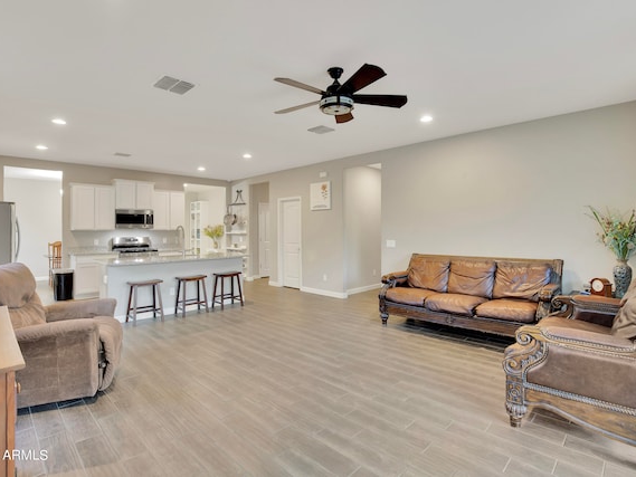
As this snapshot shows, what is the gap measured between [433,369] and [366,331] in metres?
1.35

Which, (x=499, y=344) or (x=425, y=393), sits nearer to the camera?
(x=425, y=393)

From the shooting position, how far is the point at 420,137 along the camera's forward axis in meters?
5.18

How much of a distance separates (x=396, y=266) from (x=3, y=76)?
5.42 m

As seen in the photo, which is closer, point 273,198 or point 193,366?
point 193,366

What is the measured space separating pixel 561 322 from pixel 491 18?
2423mm

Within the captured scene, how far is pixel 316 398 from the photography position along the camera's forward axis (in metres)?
2.71

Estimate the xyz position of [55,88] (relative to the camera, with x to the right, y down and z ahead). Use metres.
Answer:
(-2.60, -1.49, 3.36)

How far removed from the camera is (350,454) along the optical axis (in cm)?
202

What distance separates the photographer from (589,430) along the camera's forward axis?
87.5 inches

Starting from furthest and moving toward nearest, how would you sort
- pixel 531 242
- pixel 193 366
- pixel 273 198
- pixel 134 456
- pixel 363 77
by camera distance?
pixel 273 198
pixel 531 242
pixel 193 366
pixel 363 77
pixel 134 456

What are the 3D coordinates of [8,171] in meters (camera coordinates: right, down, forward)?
(-7.04, -1.52, 7.73)

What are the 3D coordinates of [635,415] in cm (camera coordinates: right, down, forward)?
(188, 104, 192)

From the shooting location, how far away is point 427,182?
17.6ft

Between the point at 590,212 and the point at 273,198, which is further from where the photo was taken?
the point at 273,198

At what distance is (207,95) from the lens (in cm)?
357

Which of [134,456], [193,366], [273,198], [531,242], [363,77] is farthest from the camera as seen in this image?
[273,198]

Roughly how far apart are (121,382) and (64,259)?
17.9 feet

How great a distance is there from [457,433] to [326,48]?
2.98 m

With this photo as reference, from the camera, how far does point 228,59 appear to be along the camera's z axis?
282 cm

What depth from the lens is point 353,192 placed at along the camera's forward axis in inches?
273

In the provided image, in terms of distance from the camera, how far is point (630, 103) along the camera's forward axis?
3.68 metres

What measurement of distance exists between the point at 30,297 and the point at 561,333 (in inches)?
168
